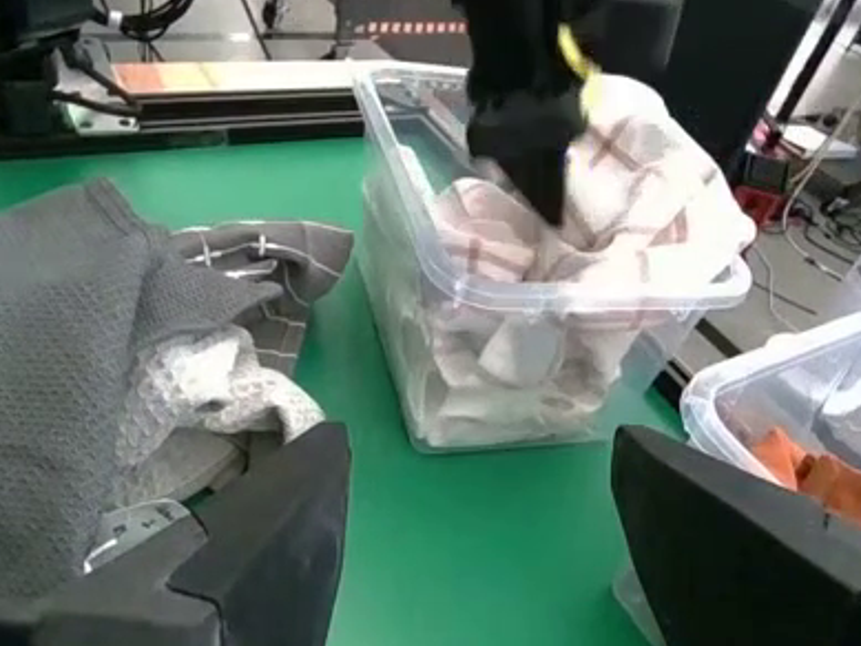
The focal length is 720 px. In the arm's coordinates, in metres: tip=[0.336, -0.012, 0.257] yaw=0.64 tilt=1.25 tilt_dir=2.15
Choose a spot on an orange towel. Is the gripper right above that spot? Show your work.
Orange towel: pixel (851, 492)
Where the gripper would land: below the picture
Offset right in the picture ~ 0.255 m
Offset up in the picture ~ 0.169 m
Picture right, in the arm's axes = (cos(yaw), sin(yaw)) = (cos(0.64), sin(0.64)) = (0.802, 0.597)
Picture up, in the arm's axes = (-sin(yaw), cos(yaw)) = (-0.597, 0.802)
Move = offset right * picture right + offset up * picture up = 0.255 * (0.802, 0.597) + 0.169 * (-0.597, 0.802) = (0.104, 0.288) m
Goal = tip + move = (0.336, -0.012) + (0.104, 0.288) = (0.440, 0.276) m
Distance to move = sqrt(0.104**2 + 0.288**2) = 0.306 m
Lined up (within 0.02 m)? 0.306 >= 0.02, so no
